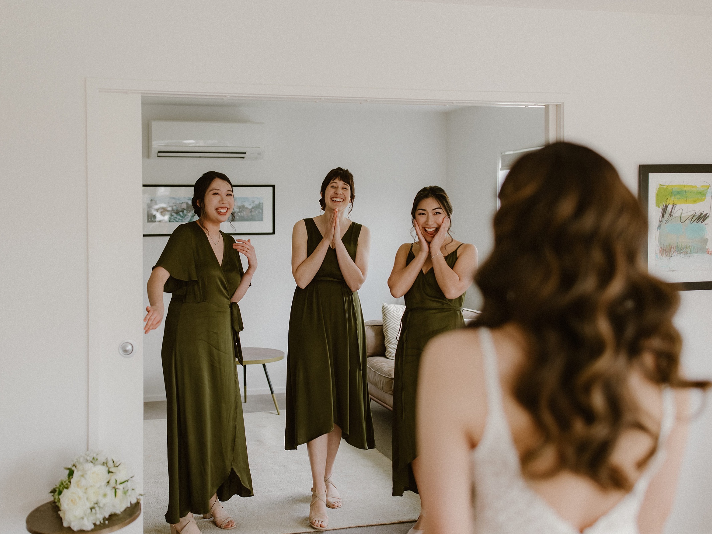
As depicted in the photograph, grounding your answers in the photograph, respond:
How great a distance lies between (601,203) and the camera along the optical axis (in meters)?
0.82

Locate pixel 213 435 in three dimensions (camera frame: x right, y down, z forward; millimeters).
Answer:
(-636, 752, 2859)

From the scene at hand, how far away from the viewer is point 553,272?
0.82 m

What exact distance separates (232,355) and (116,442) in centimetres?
68

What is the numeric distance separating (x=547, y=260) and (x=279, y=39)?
1.92m

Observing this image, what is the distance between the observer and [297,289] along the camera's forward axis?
3.21 meters

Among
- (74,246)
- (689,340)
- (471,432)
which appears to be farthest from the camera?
(689,340)

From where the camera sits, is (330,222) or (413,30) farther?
(330,222)

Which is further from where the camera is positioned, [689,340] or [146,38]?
[689,340]

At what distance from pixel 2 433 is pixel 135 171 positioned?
106 cm

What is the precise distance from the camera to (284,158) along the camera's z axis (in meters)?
5.63

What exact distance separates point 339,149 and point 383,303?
1.44 meters

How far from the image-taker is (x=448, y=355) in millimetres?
865

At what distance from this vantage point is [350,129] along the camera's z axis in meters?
5.75

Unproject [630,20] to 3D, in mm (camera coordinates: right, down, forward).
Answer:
(1176, -1058, 2743)

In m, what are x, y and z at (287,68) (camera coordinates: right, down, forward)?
(-0.26, -0.76, 2.46)

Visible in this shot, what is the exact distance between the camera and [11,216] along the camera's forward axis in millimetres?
2285

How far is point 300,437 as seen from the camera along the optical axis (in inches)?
120

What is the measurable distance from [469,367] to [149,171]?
4.99 metres

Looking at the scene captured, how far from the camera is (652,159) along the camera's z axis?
2795mm

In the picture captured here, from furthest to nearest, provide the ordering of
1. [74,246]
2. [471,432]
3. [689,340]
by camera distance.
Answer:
[689,340] → [74,246] → [471,432]

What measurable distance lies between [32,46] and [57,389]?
123 centimetres

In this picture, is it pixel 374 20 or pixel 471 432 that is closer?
pixel 471 432
